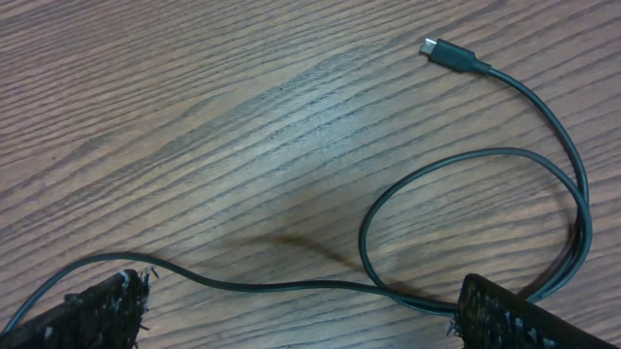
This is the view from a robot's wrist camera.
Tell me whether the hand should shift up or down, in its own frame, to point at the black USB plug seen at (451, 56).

Up.

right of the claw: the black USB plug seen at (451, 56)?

Yes.

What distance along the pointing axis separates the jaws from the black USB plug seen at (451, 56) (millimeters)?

125 millimeters.

